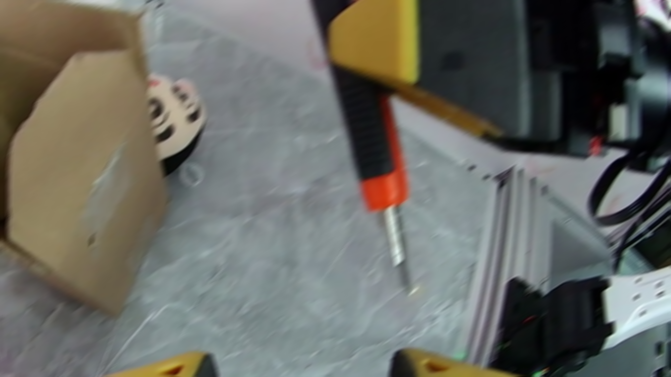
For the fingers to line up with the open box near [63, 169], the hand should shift 123 mm left.
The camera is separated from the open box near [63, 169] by 160 mm.
